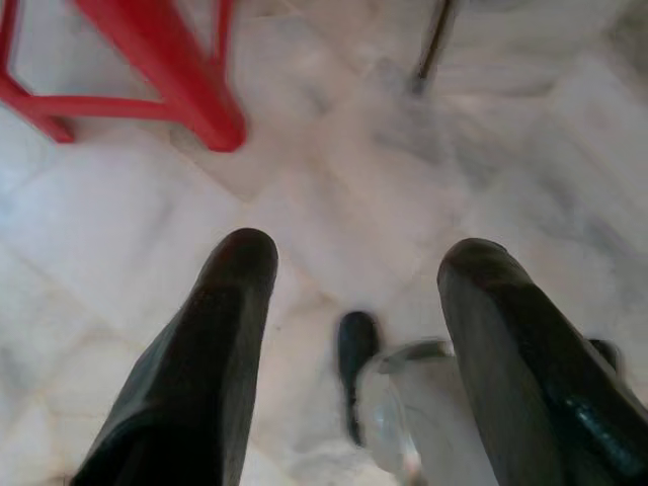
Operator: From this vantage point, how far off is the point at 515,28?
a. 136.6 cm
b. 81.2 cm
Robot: b
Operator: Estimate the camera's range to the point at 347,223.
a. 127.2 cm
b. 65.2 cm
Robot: b
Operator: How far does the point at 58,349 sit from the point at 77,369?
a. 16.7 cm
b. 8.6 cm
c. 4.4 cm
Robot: c
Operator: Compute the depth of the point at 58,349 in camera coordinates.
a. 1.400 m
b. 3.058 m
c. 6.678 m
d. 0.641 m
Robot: d
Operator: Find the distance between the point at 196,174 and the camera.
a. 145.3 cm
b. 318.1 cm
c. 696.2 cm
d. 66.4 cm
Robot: d
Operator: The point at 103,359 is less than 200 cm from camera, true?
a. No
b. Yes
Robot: b
